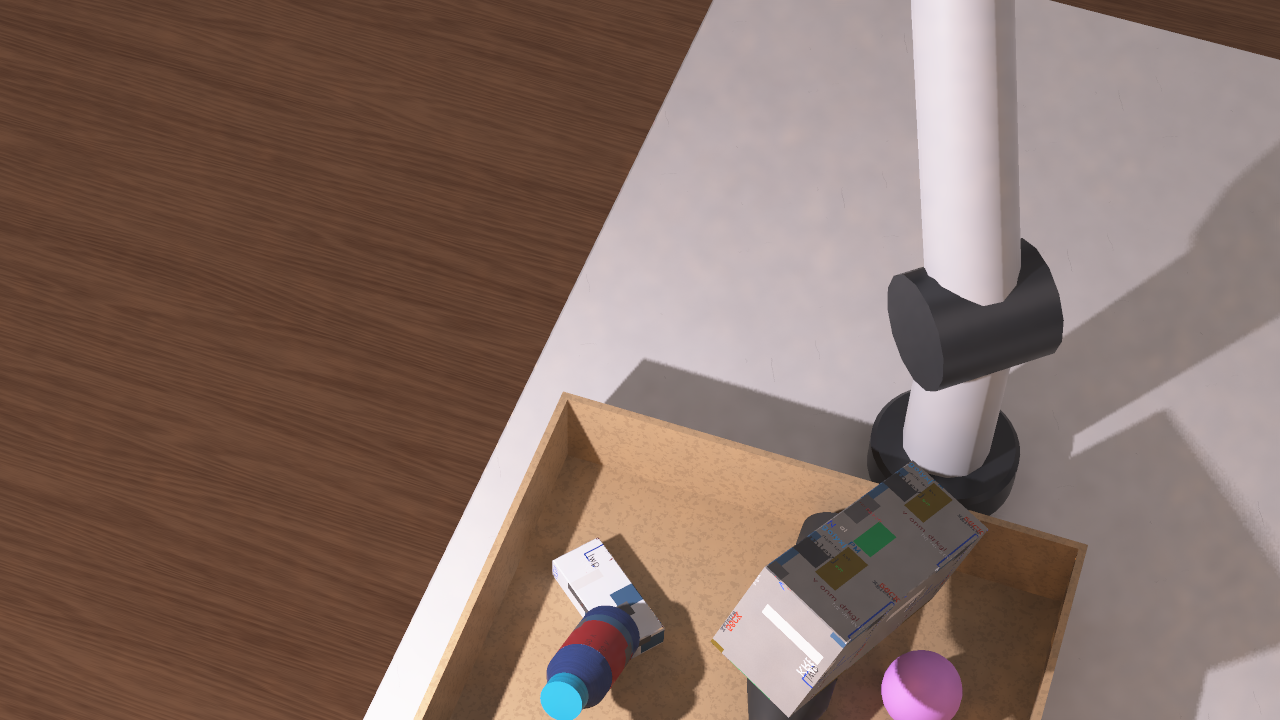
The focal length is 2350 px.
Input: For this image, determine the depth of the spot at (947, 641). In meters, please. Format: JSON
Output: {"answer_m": 1.71}
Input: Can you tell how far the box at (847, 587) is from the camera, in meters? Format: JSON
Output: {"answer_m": 1.52}
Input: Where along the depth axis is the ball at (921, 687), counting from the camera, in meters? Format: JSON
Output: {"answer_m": 1.63}
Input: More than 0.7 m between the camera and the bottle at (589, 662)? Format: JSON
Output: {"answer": true}
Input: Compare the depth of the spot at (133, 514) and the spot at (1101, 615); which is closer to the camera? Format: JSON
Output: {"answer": "spot at (1101, 615)"}
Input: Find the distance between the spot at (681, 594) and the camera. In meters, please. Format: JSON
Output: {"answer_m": 1.73}
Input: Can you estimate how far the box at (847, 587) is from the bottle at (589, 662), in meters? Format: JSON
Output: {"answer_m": 0.19}
